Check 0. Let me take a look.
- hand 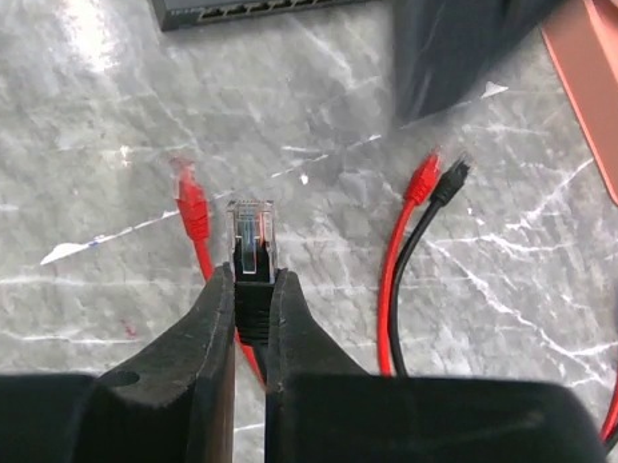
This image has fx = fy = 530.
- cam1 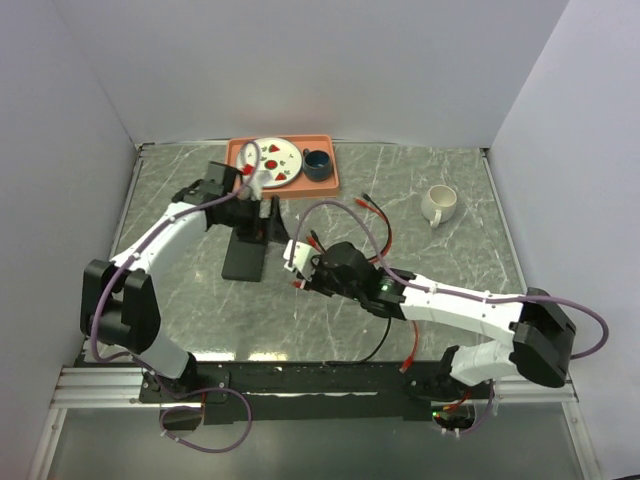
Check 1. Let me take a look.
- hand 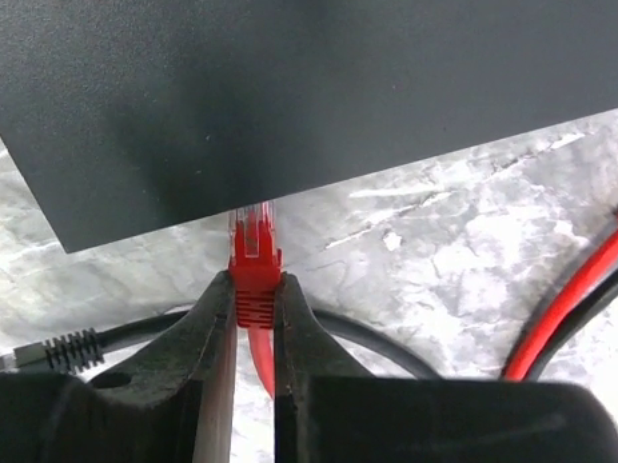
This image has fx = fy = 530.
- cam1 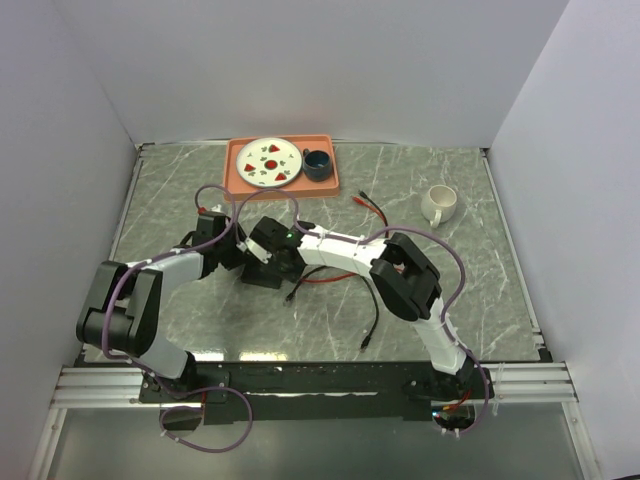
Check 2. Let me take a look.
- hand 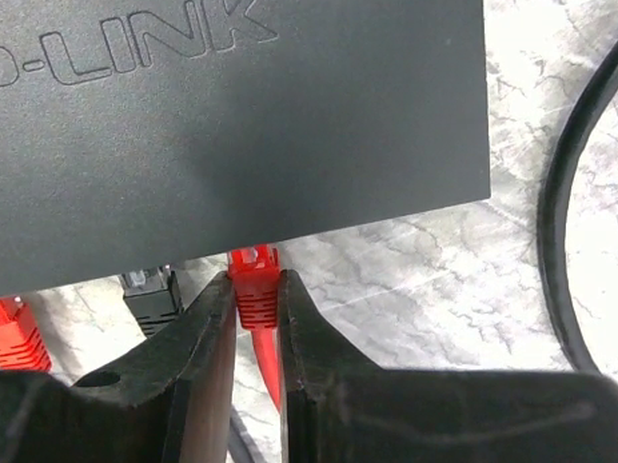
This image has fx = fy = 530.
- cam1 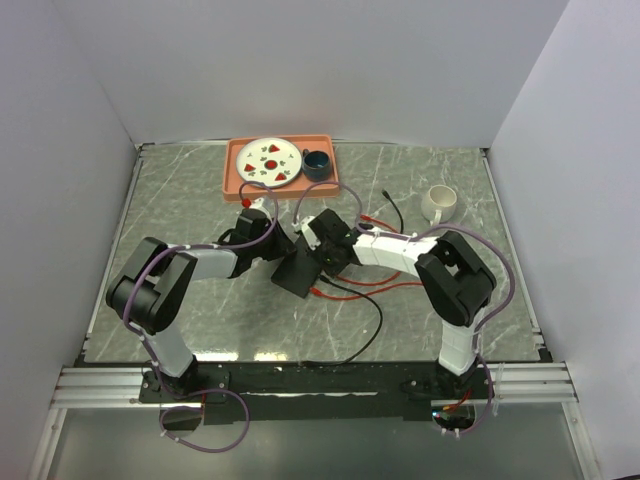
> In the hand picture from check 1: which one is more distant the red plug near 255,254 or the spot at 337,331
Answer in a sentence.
The spot at 337,331 sits farther back.
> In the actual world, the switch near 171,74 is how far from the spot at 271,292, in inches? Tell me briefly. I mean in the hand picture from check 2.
Best guess: 2.4 in.
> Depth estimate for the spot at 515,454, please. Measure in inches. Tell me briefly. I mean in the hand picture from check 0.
About 1.3 in from the camera.
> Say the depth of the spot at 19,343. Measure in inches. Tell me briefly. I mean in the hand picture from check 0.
Looks like 9.8 in.
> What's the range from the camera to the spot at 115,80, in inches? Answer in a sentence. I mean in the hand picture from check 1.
I'd say 3.8 in.
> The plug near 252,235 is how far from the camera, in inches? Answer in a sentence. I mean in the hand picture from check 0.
The camera is 4.9 in from the plug near 252,235.
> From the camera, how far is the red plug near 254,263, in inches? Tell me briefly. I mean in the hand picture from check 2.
Around 5.3 in.
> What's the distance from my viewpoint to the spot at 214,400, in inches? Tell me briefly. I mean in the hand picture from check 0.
Maybe 2.6 in.
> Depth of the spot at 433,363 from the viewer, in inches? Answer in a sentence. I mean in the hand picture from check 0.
I'd estimate 13.4 in.
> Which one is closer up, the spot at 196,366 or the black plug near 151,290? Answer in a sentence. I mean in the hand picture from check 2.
The spot at 196,366 is nearer the lens.
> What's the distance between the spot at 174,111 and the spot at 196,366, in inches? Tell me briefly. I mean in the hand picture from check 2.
About 2.1 in apart.
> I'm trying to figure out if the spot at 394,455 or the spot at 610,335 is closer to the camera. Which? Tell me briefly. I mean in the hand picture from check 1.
The spot at 394,455.
